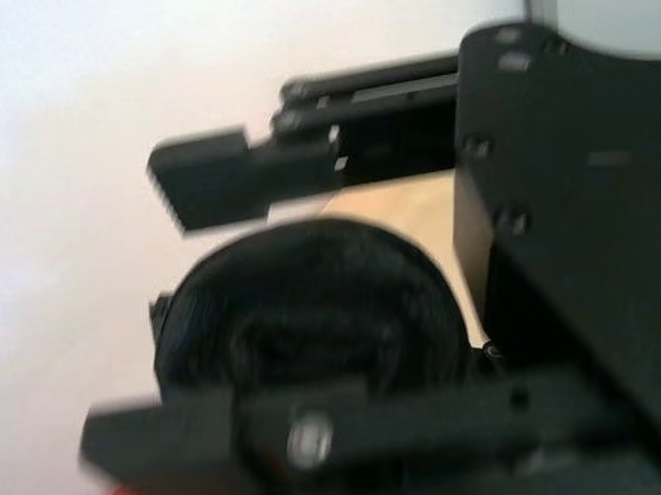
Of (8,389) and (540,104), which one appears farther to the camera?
(8,389)

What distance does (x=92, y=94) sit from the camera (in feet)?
0.951

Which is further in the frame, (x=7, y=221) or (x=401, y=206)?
(x=401, y=206)

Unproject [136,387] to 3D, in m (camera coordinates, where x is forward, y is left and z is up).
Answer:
(0.338, 0.128, -0.093)

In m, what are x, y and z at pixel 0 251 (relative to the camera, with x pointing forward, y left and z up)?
(0.262, 0.168, -0.002)

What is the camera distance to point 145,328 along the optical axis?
0.338 m

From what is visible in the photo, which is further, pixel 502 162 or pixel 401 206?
pixel 401 206

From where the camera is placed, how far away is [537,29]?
0.112 meters

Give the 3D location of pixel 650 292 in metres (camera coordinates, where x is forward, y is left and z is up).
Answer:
(0.067, -0.044, -0.006)

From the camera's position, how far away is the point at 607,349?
0.210ft

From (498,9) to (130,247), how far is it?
1.692ft

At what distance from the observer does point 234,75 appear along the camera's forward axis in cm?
36.2

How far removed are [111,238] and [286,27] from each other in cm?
19.7

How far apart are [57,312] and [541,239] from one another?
0.285 m

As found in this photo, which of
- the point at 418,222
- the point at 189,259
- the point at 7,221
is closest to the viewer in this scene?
the point at 7,221

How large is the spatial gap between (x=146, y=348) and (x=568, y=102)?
312 mm

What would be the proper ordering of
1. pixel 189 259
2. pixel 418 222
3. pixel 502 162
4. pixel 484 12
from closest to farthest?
pixel 502 162 → pixel 189 259 → pixel 418 222 → pixel 484 12

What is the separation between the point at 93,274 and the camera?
30.4 centimetres

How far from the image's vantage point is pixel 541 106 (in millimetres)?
95

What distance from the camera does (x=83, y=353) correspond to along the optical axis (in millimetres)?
305

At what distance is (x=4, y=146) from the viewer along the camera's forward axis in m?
0.257
